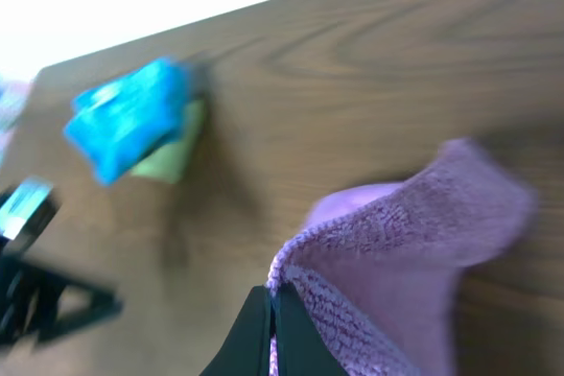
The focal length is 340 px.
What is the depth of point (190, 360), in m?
0.35
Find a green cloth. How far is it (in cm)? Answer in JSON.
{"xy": [162, 166], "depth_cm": 43.1}
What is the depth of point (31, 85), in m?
0.84
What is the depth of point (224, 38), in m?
0.49
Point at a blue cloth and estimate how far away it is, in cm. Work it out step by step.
Position in the image: (125, 121)
Edge pixels: (79, 149), (186, 78)
Size in pixels = √((186 − 79)² + (149 − 78)²) = 128 px
Actual size ≈ 17.5 cm
Depth = focal length × actual size ÷ size in pixels = 340 × 17.5 ÷ 128 = 46.5 cm
